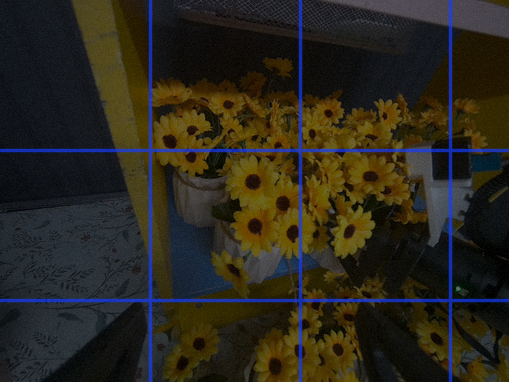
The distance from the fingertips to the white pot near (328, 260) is 0.21 m.
